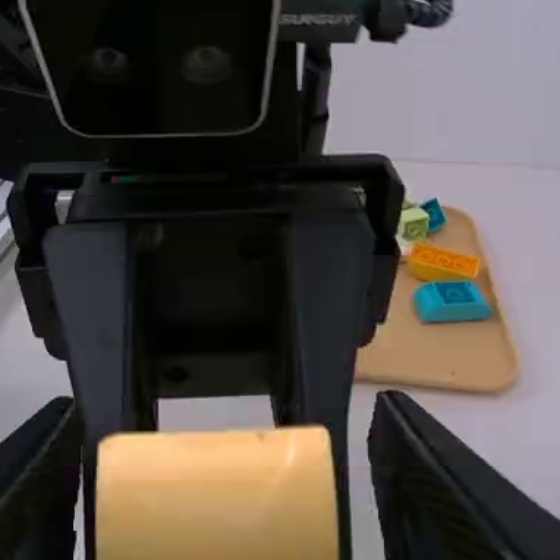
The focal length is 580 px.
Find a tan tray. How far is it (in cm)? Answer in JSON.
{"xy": [449, 355], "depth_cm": 48.5}
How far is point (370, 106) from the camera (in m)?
0.76
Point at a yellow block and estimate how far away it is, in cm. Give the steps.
Location: (233, 494)
Endpoints: (97, 493), (334, 493)
Size in the image = 334 − 97 = 237 px
Physical size ≈ 3.1 cm
Depth = focal length × physical size / size in the image = 580 × 3.1 / 237 = 7.6 cm
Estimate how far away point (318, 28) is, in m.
0.11
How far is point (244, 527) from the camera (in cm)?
7.2
